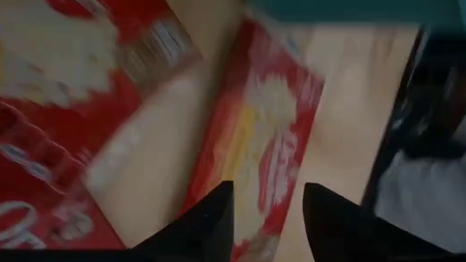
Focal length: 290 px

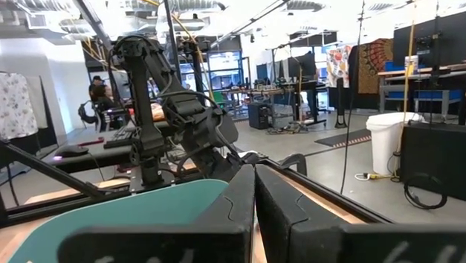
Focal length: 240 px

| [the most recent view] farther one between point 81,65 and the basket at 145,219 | point 81,65 |
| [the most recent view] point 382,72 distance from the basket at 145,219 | 537.0 centimeters |
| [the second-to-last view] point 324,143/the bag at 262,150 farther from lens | point 324,143 |
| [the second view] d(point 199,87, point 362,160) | 231.3 centimeters |
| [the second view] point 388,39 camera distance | 497.6 centimeters |
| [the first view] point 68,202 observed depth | 13.5 centimeters |
